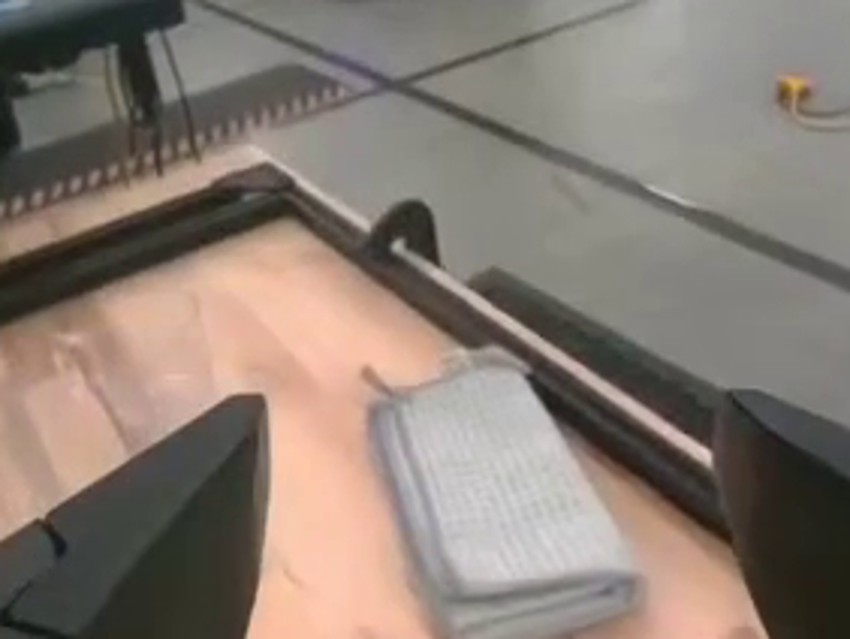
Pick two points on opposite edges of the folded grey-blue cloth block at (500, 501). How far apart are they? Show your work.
Real span: about 10.1 cm
Opposite edges: (404, 540), (580, 469)
Apparent span = sqrt((580 - 404)^2 + (540 - 469)^2) = 190 px
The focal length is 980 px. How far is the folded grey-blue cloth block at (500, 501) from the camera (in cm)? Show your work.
Distance = focal length * real span / apparent span = 980 * 10.1 / 190 = 52.1 cm
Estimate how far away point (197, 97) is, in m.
3.827
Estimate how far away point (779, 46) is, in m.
3.436
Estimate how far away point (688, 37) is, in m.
3.615
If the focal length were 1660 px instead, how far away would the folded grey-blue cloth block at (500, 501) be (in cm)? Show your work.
Distance = focal length * real span / apparent span = 1660 * 10.1 / 190 = 88.2 cm
